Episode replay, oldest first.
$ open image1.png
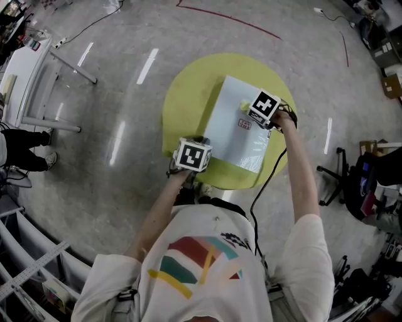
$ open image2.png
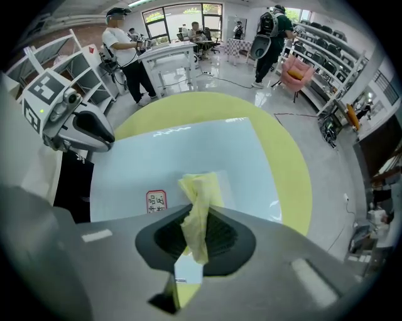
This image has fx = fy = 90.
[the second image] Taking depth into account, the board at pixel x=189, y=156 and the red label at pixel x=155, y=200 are 7.3cm apart.
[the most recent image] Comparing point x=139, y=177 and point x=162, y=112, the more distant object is point x=162, y=112.
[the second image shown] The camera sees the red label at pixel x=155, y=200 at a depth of 11.1cm.
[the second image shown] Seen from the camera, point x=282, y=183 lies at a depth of 15.9cm.
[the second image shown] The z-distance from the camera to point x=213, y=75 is 167.0cm.
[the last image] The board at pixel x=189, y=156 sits 13.1cm from the camera.
